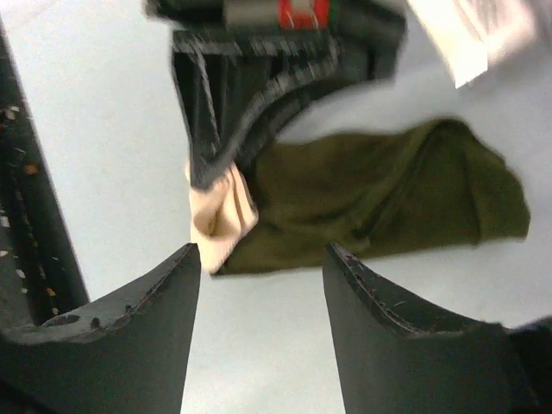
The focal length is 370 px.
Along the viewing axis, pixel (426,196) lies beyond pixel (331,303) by 0.11 meters.
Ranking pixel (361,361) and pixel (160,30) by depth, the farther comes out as pixel (160,30).
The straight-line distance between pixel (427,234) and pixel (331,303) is 0.14 meters.
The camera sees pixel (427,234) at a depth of 0.24 meters.
